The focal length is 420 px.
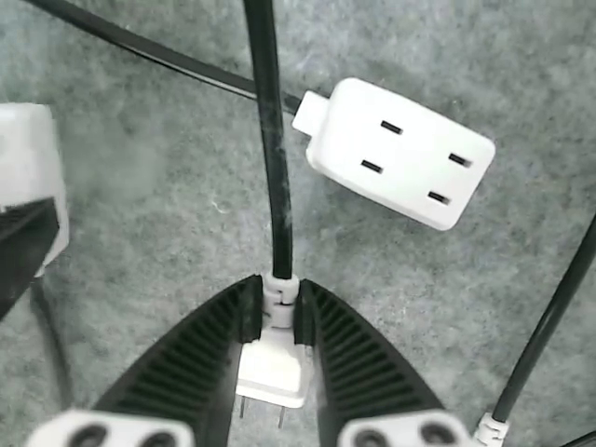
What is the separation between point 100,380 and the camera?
174mm

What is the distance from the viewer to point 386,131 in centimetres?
13.1

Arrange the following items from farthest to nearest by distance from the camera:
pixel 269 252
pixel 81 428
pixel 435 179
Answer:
pixel 269 252 > pixel 435 179 > pixel 81 428

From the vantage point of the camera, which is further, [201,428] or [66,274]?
[66,274]

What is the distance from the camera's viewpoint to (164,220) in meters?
0.157

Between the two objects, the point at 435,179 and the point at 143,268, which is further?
the point at 143,268

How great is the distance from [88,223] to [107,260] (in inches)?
0.61

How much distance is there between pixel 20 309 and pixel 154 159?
8.3 cm

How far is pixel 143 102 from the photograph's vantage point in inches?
5.76

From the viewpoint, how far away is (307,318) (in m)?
0.116

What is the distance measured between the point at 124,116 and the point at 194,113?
0.96 inches

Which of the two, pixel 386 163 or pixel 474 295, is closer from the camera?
pixel 386 163

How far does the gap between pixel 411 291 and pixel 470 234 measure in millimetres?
31

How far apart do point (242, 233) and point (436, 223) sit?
0.068 meters

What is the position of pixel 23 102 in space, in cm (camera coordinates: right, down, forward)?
(-9.4, -4.0, 14.7)

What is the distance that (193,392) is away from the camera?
0.085 m

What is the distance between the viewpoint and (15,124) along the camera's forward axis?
0.130 m

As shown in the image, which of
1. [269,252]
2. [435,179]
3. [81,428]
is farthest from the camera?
[269,252]

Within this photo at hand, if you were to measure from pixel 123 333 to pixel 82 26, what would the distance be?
0.113 m

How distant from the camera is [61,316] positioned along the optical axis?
16.8 cm

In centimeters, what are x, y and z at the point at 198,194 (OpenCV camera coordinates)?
(-3.4, -0.9, 15.4)

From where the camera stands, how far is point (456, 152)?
5.18 inches

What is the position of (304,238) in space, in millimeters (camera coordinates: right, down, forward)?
(4, 7, 157)
